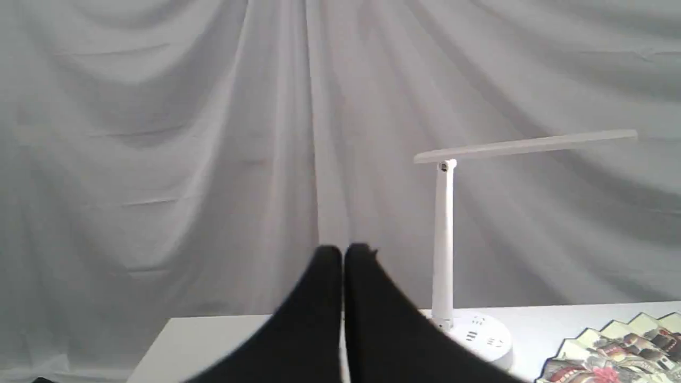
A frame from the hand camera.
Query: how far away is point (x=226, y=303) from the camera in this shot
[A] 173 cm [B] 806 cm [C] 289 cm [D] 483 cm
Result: A
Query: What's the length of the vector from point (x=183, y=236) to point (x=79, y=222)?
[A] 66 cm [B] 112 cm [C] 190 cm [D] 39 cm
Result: D
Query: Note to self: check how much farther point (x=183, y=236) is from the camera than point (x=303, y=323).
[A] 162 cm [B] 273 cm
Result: A
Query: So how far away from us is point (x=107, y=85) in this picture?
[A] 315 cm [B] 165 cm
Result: B
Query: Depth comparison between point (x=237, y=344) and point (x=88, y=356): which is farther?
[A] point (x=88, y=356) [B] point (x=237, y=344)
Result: A
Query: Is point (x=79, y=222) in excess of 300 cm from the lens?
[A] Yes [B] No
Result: B
